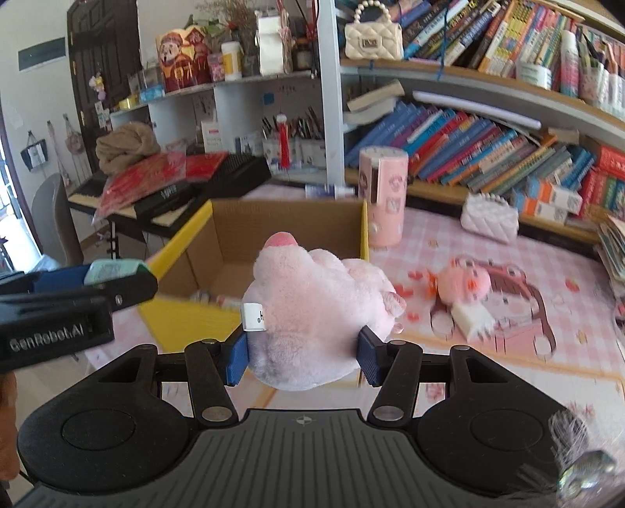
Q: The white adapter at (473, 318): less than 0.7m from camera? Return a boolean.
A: true
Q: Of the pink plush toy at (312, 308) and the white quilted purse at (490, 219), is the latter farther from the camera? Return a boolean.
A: true
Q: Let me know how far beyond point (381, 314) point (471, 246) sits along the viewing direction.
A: 0.354m
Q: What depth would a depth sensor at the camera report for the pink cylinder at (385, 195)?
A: 0.443m
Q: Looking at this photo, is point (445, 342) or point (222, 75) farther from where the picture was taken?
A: point (222, 75)
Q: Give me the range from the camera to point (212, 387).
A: 0.067m
